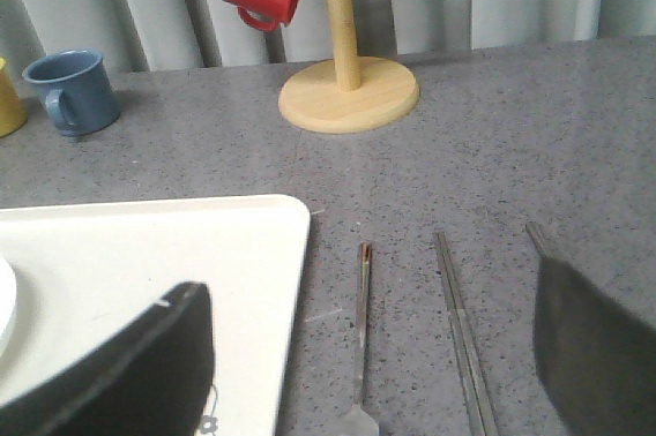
Determine the lateral and vertical displacement of the end effector required to align it with the fork at (364, 321) in the gripper's frame. (in centimetres) Format: JSON Count right and up as positive. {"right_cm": -0.6, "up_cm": -15.0}
how much do i slide the jaws over and up or down so they're lined up on the chopsticks at (461, 328)
(in centimetres) Format: JSON Use signs: + is right and up. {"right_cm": 5.4, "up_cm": -14.8}
What is the distance that the fingertips are from the tray at (151, 258), in centimetres? Format: JSON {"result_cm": 35.1}
How far is the chopsticks at (461, 328) from me, looking through this camera, in centimetres? Format: JSON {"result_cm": 35.2}
In the direction the gripper is pointing, how far off is the fork at (364, 321), in centimetres? Format: JSON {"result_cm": 20.6}
